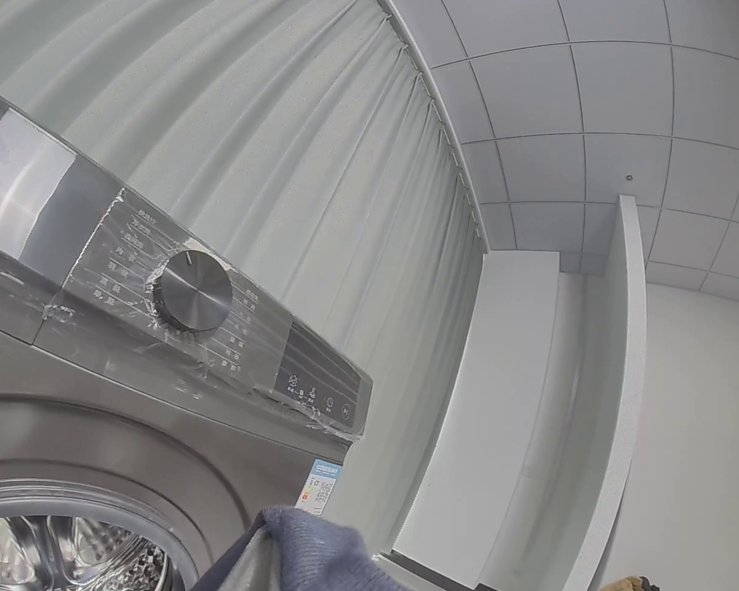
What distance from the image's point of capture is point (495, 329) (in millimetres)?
2736

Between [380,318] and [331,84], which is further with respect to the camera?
[380,318]

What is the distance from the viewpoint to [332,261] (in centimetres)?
119.4

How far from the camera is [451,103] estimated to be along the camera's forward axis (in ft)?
6.683

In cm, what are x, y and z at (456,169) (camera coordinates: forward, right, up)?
(245.0, 69.1, 97.5)

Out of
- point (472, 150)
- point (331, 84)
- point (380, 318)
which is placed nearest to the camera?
point (331, 84)

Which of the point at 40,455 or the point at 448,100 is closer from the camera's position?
the point at 40,455

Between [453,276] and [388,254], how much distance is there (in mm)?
982

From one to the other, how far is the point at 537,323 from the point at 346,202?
213.6cm

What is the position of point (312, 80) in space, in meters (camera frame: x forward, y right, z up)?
(1.116, -0.173, 0.841)

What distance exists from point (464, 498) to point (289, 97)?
2.594 metres

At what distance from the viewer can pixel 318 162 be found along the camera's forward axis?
112.8 cm

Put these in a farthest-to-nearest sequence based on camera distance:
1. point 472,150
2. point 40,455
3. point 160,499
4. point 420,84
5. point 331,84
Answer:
point 472,150 > point 420,84 > point 331,84 > point 160,499 > point 40,455

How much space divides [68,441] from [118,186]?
0.595ft

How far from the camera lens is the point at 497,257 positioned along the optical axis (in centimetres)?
313.1

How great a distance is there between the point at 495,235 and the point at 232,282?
3.132 metres

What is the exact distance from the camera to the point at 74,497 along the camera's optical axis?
12.2 cm

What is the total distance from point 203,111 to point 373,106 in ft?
3.071

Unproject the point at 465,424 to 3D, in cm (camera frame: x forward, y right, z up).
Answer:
(236.4, 79.3, -98.3)

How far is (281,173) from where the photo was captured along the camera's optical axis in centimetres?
98.4

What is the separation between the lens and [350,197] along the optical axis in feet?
4.224

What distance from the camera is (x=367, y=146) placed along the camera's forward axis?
1404mm

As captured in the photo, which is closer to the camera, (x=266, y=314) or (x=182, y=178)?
(x=266, y=314)
